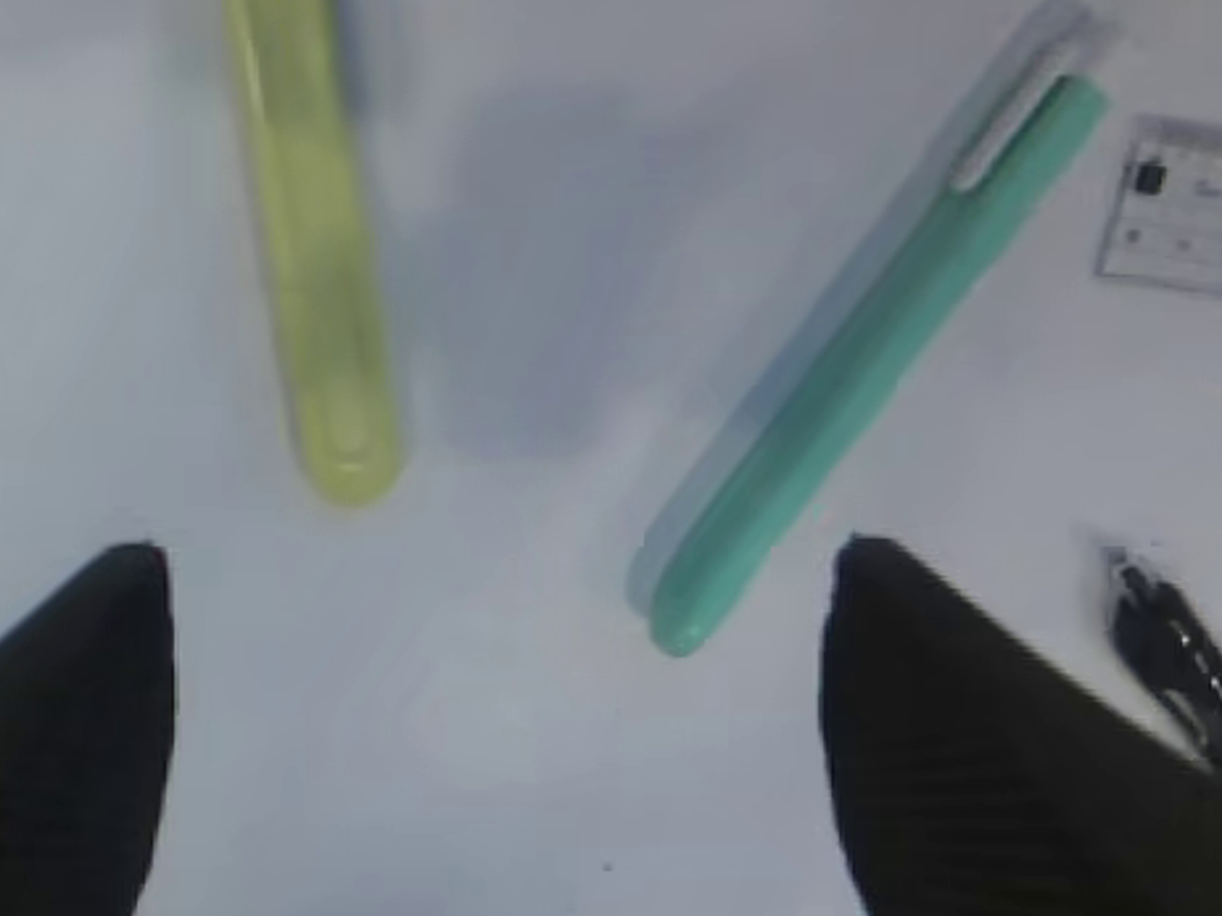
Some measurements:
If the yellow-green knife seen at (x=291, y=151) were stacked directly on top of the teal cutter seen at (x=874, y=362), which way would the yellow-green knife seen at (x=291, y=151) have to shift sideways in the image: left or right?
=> Right
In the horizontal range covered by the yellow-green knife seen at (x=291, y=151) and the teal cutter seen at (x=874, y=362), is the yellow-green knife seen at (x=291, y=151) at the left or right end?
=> Left
